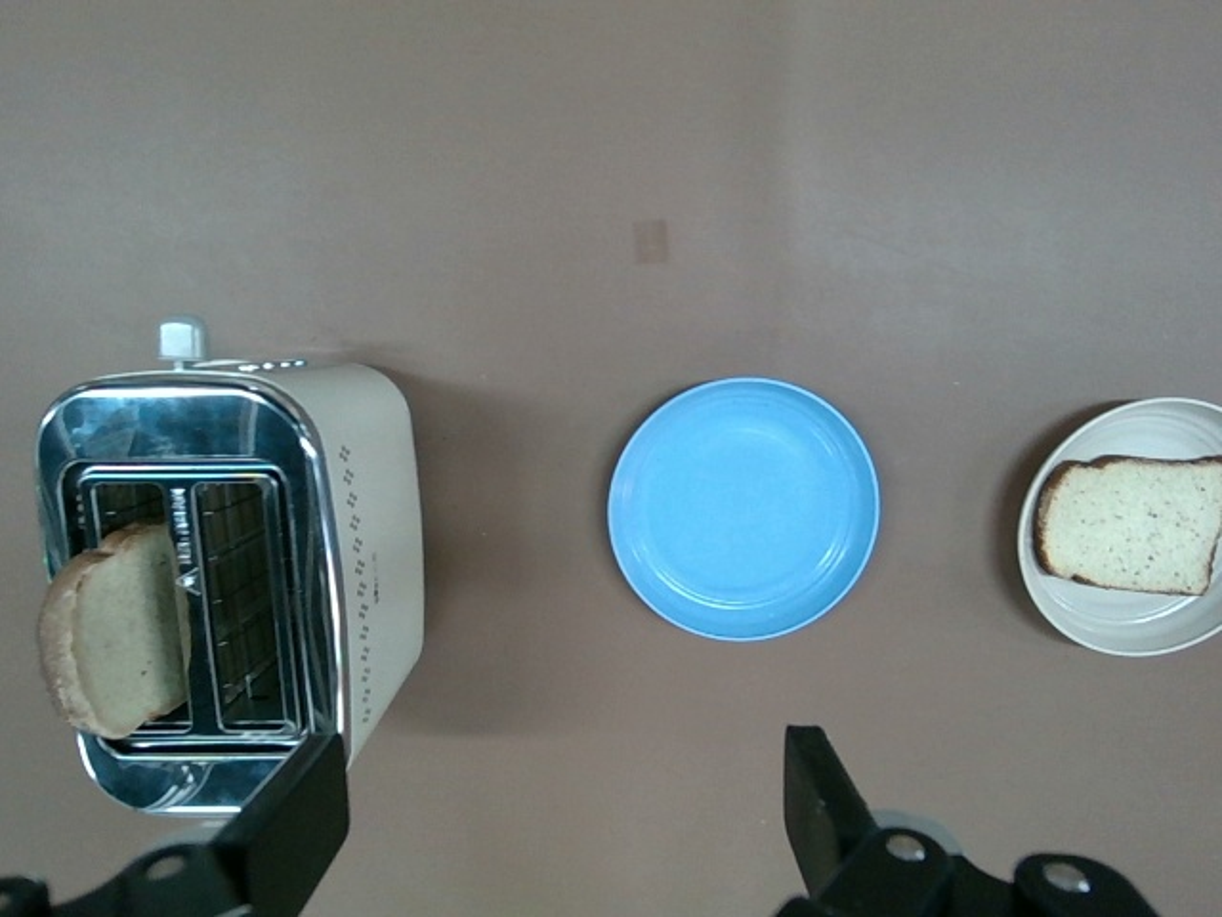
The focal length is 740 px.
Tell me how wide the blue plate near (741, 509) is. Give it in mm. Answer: ~201 mm.
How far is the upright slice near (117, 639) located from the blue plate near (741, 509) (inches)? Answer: ~15.7 in.
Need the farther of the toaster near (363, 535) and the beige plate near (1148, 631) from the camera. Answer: The beige plate.
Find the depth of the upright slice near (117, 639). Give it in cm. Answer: ~37.3 cm.
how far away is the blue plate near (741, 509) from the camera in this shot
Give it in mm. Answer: ~558 mm.
